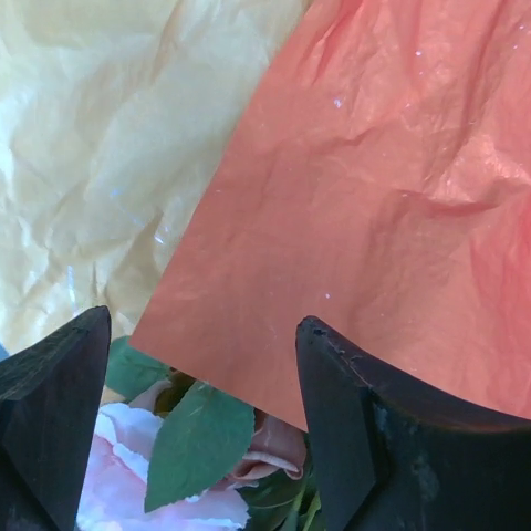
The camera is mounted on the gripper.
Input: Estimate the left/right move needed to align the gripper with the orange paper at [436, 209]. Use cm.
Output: In the left-right direction, the orange paper is displaced from the claw by 9.3 centimetres right.
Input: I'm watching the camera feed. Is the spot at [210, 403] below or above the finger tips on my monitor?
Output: In the image, the spot at [210, 403] is below the finger tips.
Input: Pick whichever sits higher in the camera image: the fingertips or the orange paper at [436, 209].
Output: The orange paper at [436, 209] is higher in the camera image.
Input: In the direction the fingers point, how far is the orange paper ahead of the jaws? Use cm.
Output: To be level with the orange paper, the gripper must still advance 5.6 centimetres.
